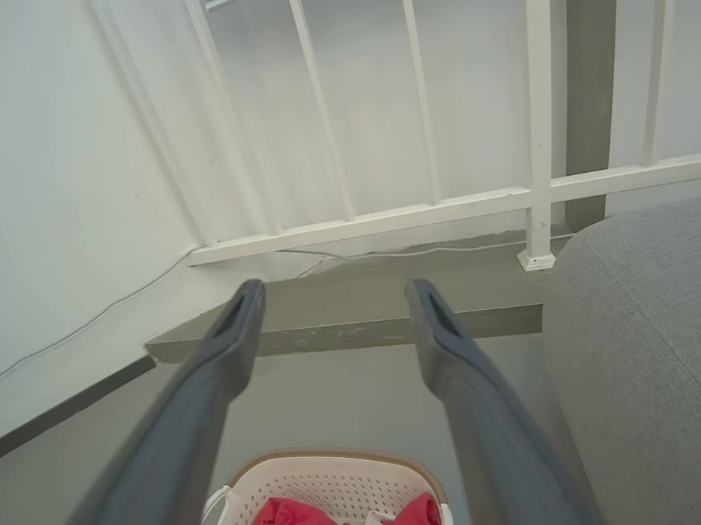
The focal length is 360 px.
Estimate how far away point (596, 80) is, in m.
0.761
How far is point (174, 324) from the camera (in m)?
1.012
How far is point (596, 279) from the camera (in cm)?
37.5
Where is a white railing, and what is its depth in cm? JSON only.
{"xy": [548, 190], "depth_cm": 71.5}
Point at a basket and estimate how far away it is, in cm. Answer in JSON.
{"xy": [354, 483], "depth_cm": 49.0}
